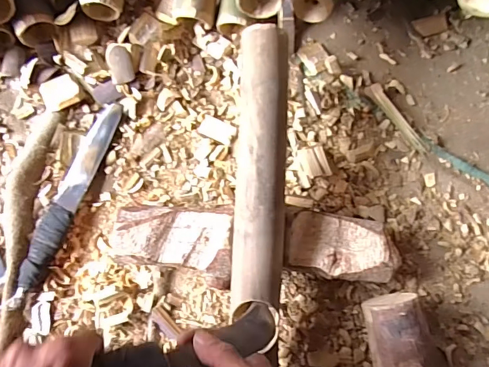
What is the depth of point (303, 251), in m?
0.457
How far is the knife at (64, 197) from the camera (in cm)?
52.4
